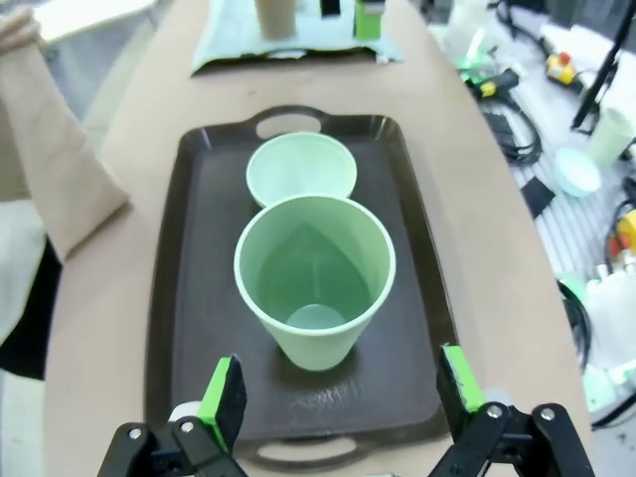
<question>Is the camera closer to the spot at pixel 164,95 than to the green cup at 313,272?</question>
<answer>No.</answer>
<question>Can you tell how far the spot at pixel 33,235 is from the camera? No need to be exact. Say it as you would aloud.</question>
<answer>Thirty-nine centimetres.</answer>
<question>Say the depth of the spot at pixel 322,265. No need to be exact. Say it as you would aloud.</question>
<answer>Twenty-eight centimetres.</answer>
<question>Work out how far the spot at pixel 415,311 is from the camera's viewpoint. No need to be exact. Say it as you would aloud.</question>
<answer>Thirty-five centimetres.</answer>
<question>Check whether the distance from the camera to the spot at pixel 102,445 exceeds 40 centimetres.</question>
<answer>No.</answer>
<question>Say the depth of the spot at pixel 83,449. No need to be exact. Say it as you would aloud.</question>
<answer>Twenty-seven centimetres.</answer>
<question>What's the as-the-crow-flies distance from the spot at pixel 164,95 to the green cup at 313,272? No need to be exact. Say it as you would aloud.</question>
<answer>Forty-four centimetres.</answer>
